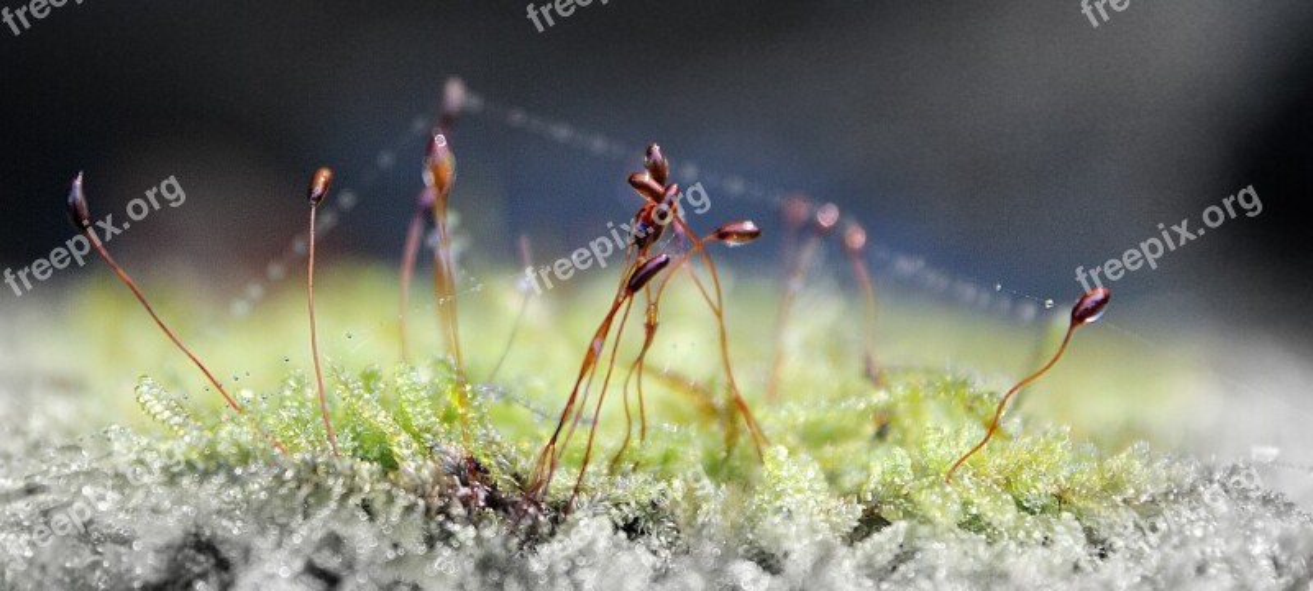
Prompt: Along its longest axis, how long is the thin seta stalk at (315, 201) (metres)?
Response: 0.013m, roughly.

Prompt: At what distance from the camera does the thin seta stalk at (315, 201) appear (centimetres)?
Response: Roughly 5.9cm.

